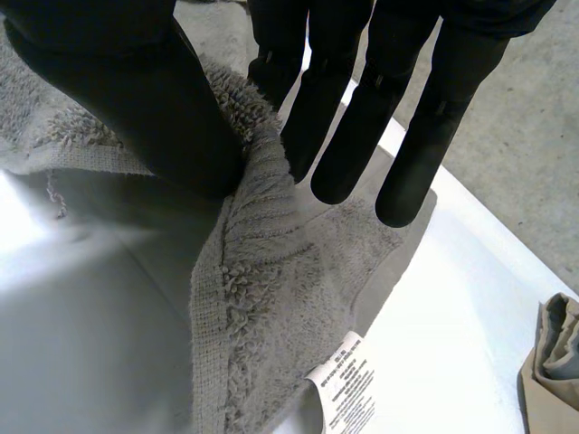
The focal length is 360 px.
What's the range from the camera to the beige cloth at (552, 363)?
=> 0.259 m
